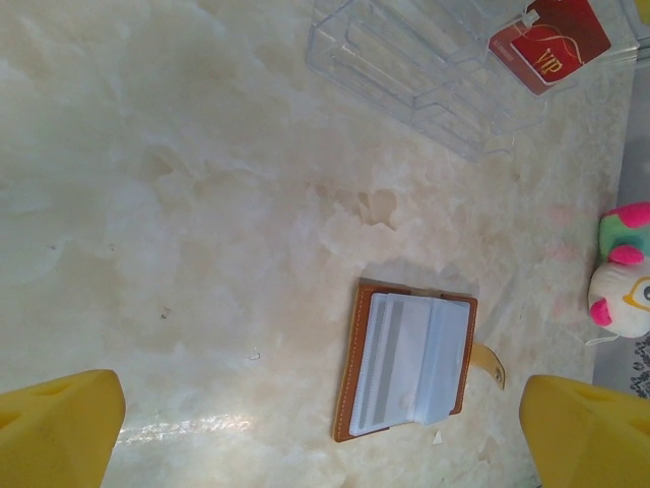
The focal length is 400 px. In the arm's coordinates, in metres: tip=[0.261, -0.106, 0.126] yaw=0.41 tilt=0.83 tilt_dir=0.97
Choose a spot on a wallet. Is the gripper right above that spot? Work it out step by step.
Wallet: at (411, 334)
Spot straight below the gripper: (148, 312)
Offset right in the image ≈ 0.182 m
Offset up in the image ≈ -0.039 m
Image right, in the arm's axes = (cos(yaw), sin(yaw)) = (cos(0.41), sin(0.41)) = (0.917, 0.399)
Image up, in the arm's axes = (-sin(yaw), cos(yaw)) = (-0.399, 0.917)
Move = offset right × image right + offset up × image up = 0.182 × (0.917, 0.399) + (-0.039) × (-0.399, 0.917) = (0.182, 0.037) m
Target = tip + move = (0.261, -0.106) + (0.182, 0.037) = (0.443, -0.069) m
Length of the move = √(0.182² + 0.037²) = 0.186 m
Lined up (within 0.02 m)? 0.186 ≥ 0.02, so no
